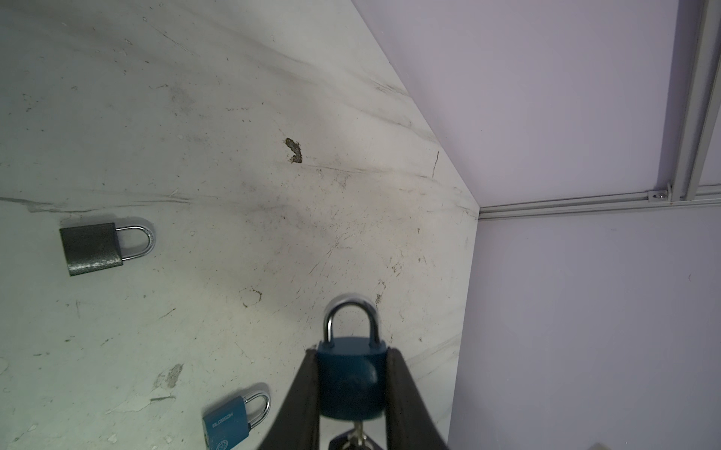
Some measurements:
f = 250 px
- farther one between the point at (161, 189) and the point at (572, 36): The point at (572, 36).
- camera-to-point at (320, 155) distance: 34.8 centimetres.
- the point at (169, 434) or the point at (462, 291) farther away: The point at (462, 291).
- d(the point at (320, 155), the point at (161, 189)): 18.4 centimetres.
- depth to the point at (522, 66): 43.1 centimetres.
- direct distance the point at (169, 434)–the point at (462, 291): 61.6 centimetres.
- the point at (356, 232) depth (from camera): 38.8 centimetres.
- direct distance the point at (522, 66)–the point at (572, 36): 6.7 centimetres.
